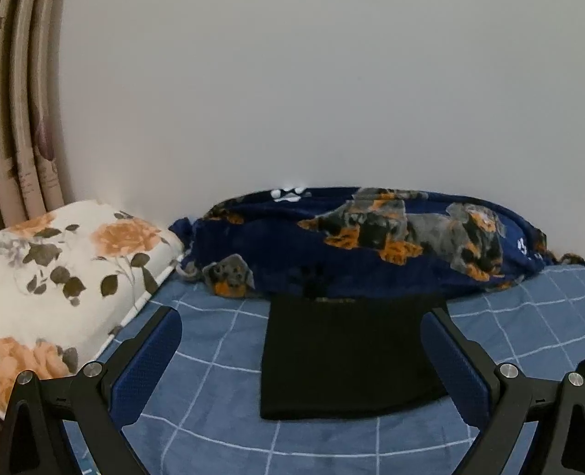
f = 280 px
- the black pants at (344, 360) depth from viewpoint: 35.7 centimeters.
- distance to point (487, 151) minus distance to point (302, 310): 6.9 centimeters.
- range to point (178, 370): 36.9 centimeters.
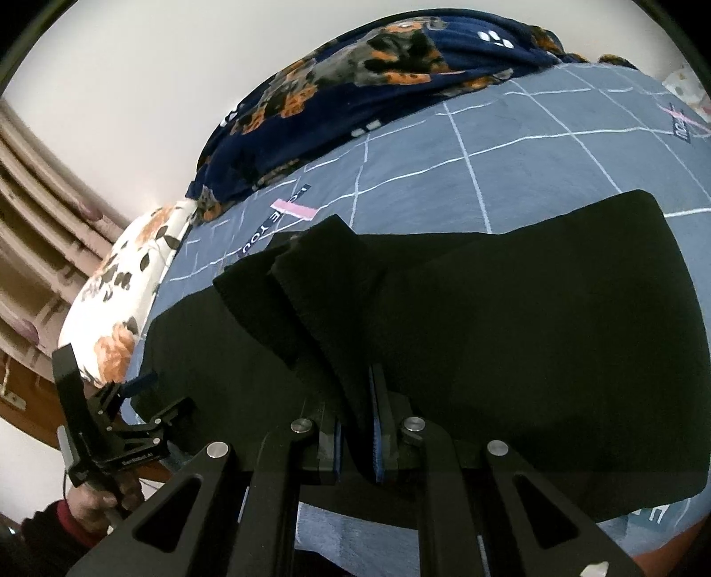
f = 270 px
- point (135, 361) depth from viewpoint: 44.6 centimeters.
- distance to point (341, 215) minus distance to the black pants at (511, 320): 15.0 centimeters.
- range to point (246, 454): 6.9 centimeters.
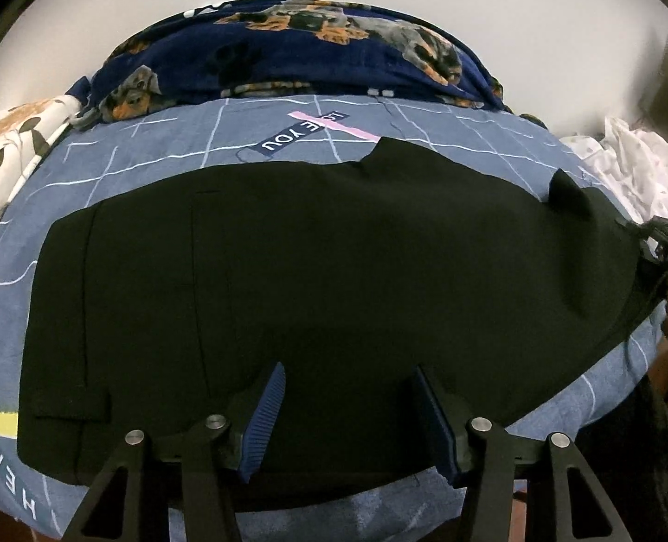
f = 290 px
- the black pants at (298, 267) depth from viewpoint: 13.3 centimeters.
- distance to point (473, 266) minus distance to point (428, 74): -22.2 centimeters.
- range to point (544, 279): 16.0 centimeters.
